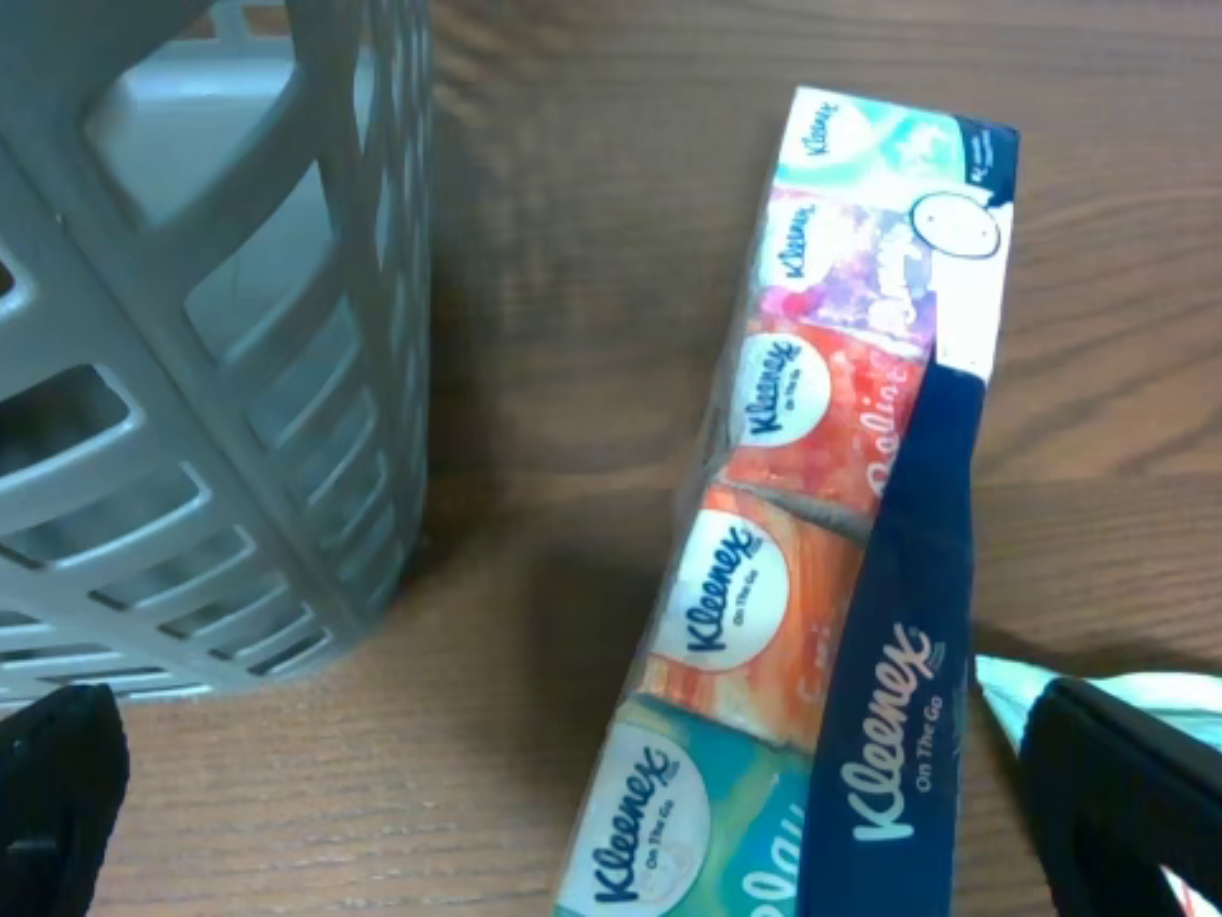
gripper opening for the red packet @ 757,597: 0.037 m
